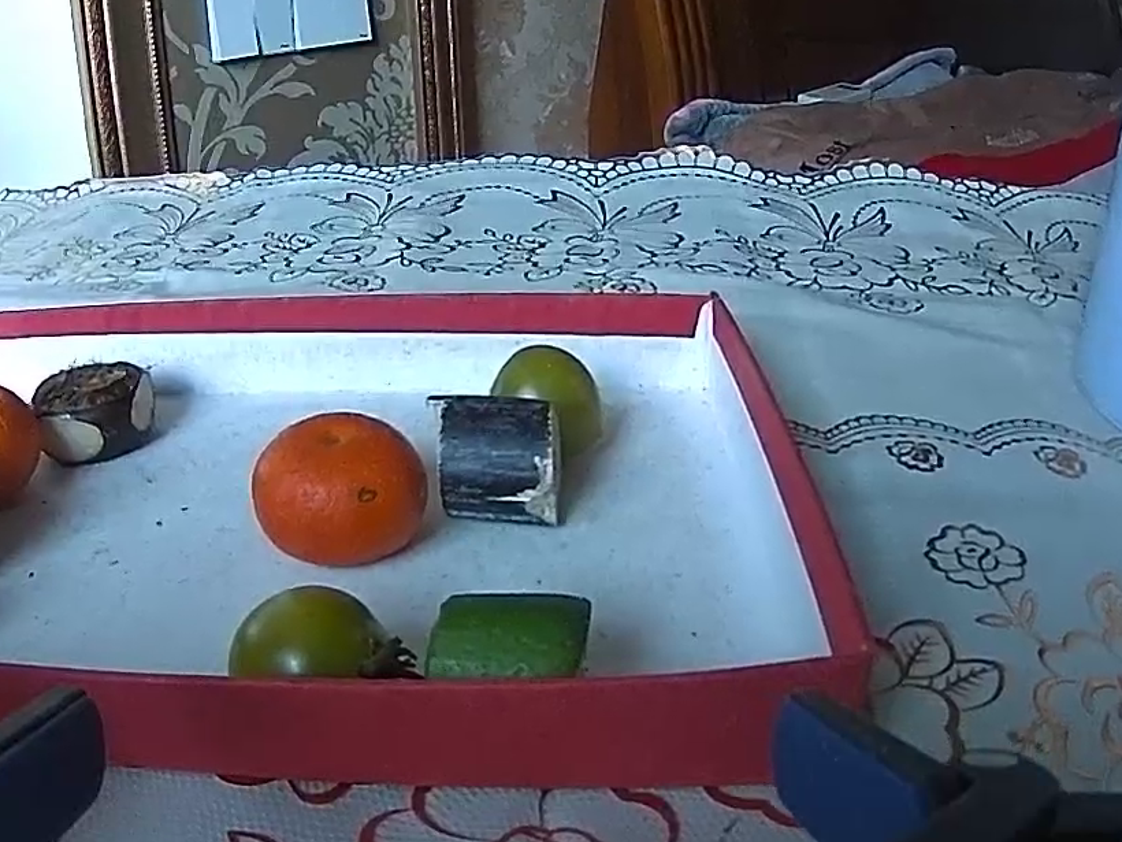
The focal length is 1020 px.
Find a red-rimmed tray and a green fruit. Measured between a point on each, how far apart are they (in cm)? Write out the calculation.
Red-rimmed tray: pixel (122, 578), depth ~ 26.5 cm
Green fruit: pixel (548, 375), depth ~ 29.1 cm
Difference across the image ~ 12.9 cm
Depth difference = 29.1 - 26.5 = 2.6 cm
Distance = sqrt(difference across the image**2 + depth difference**2) = sqrt(12.9**2 + 2.6**2) = 13.2 cm
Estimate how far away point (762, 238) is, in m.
0.500
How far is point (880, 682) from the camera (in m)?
0.214
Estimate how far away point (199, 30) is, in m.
0.885
